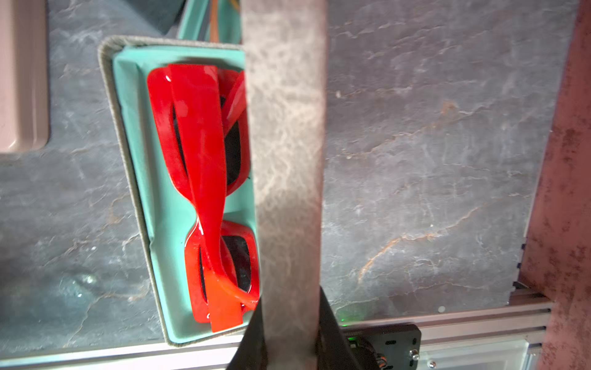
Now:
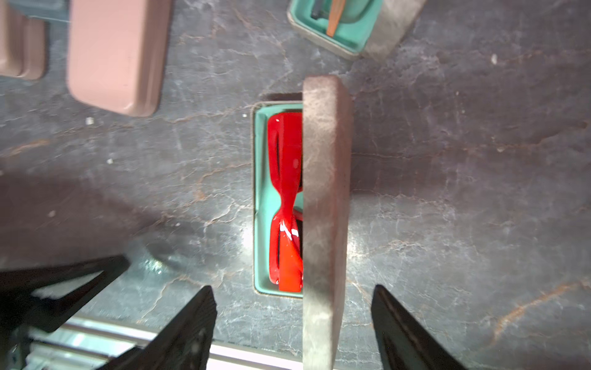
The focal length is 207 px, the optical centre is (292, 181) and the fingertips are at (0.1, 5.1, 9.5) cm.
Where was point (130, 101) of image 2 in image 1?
[14, 139]
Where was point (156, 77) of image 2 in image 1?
[40, 112]
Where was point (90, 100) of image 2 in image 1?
out of view
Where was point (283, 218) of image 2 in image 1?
[202, 237]
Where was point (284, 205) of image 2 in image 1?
[202, 217]
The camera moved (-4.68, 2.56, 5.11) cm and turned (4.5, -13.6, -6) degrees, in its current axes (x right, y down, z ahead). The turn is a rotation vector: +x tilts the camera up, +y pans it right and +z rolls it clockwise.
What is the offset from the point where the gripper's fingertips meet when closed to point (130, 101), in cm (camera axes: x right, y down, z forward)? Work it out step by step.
In image 1: (14, 139)
Lens distortion: small, but non-square pixels can throw off triangulation
Estimated depth ≈ 17.6 cm
Right of the camera ≈ -13.7 cm
Down from the camera ≈ -6.3 cm
Offset = (right, down, depth) - fingertips = (-13.7, -6.3, 17.6) - (0.1, 5.1, 9.5) = (-13.8, -11.4, 8.1) cm
Between the fingers? no
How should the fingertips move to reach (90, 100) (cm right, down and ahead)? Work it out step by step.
In image 1: out of view, so can't triangulate
Estimated depth ≈ 18.1 cm
Right of the camera ≈ -17.7 cm
Down from the camera ≈ -6.6 cm
Offset = (right, down, depth) - fingertips = (-17.7, -6.6, 18.1) - (0.1, 5.1, 9.5) = (-17.8, -11.7, 8.6) cm
Between the fingers? no
